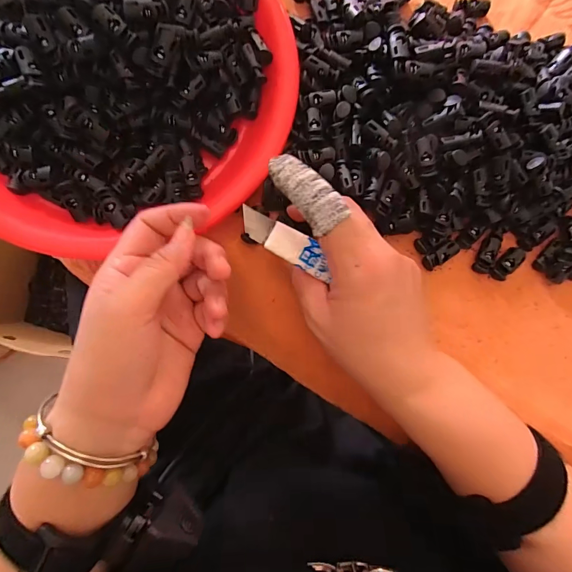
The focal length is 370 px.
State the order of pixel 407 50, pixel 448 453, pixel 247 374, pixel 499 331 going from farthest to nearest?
1. pixel 247 374
2. pixel 499 331
3. pixel 407 50
4. pixel 448 453

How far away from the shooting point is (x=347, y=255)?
204 mm

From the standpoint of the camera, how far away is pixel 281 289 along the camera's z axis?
270 mm

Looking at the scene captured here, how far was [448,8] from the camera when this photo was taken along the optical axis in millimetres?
300

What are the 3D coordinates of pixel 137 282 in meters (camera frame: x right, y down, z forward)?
(-0.075, -0.002, 0.185)

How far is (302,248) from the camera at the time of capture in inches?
9.24

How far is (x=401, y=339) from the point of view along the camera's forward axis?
0.21 metres

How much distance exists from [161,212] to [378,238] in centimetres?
12.9

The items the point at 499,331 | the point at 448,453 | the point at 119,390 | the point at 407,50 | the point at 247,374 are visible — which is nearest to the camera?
the point at 119,390

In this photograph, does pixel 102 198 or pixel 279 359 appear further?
pixel 279 359

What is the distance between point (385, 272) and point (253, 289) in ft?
0.33

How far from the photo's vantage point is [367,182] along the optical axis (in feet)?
0.87

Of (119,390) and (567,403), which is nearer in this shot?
(119,390)

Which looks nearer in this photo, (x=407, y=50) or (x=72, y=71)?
(x=72, y=71)

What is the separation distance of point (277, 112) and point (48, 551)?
11.51 inches

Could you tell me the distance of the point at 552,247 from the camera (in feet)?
0.94

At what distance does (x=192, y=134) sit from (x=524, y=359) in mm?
295

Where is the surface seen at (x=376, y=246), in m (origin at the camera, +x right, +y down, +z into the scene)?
(0.052, -0.023, 0.213)

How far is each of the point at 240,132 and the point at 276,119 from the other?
0.096 ft

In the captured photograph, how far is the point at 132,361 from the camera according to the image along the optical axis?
0.583 ft

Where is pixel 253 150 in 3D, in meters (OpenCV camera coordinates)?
(-0.023, -0.098, 0.265)

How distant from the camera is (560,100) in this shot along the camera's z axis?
0.875 ft

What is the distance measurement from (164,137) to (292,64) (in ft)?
0.34
